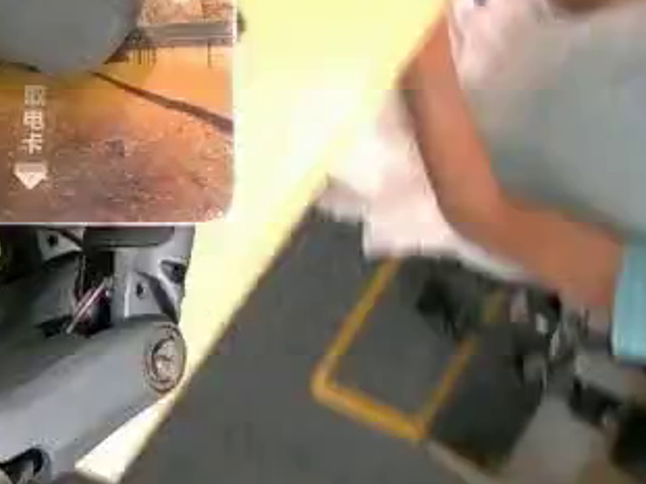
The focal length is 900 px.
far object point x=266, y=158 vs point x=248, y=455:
Point x=248, y=455.
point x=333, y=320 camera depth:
185.9 cm.
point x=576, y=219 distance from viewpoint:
89.6 cm.
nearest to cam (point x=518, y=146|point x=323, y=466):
Point x=518, y=146.
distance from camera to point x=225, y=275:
60.8 cm.
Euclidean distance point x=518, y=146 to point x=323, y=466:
126.4 cm.
